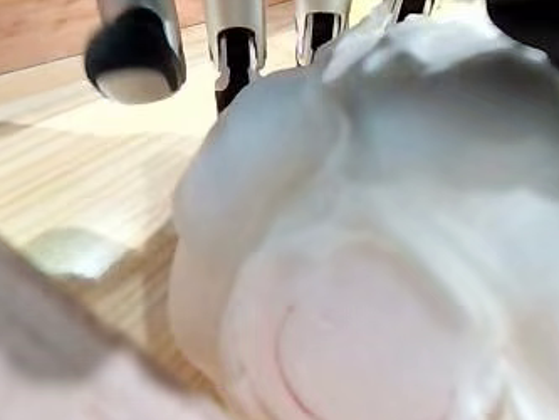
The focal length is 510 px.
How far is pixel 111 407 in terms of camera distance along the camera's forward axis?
68 millimetres

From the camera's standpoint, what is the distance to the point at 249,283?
2.77 inches

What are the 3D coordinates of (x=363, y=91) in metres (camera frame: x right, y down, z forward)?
(0.013, -0.019, 0.080)

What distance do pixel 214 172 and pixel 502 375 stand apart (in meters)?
0.049

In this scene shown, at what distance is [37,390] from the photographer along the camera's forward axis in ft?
0.218

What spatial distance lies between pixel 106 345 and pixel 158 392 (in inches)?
0.42

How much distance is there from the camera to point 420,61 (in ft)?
0.268

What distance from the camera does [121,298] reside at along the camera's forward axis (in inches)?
4.44

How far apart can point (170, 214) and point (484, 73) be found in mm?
132

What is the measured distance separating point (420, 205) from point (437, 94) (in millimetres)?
22

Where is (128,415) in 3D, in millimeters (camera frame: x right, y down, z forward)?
(-20, 27, 69)

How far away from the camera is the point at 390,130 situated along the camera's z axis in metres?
0.074

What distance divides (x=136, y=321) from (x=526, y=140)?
0.274ft

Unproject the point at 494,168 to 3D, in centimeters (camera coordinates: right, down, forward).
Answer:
(3.1, -0.6, 7.2)

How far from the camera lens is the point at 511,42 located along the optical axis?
0.079 meters

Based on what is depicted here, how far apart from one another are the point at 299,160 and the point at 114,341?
0.119 ft

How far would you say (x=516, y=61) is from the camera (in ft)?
0.261

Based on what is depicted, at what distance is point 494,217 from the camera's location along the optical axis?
68mm
